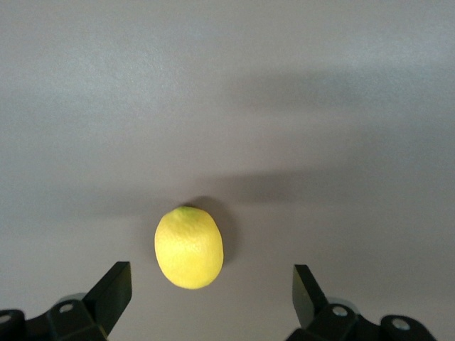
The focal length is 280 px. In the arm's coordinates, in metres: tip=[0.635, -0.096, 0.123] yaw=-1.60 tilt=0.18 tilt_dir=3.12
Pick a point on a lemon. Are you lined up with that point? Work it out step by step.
Lemon: pixel (188, 247)
Going straight down, the gripper lands at: (219, 201)
Error right in the image ≈ -0.025 m
Error up in the image ≈ -0.019 m
Image right, in the arm's axes = (cos(yaw), sin(yaw)) = (cos(-1.60), sin(-1.60)) = (-0.029, -1.000)
Image up, in the arm's axes = (-sin(yaw), cos(yaw)) = (1.000, -0.029)
Move = error right × image right + error up × image up = -0.025 × (-0.029, -1.000) + (-0.019) × (1.000, -0.029) = (-0.018, 0.026) m
Target = tip + move = (0.635, -0.096) + (-0.018, 0.026) = (0.617, -0.070) m
Distance to move = √((-0.018)² + 0.026²) = 0.032 m
Lined up (within 0.02 m)? 0.032 ≥ 0.02, so no
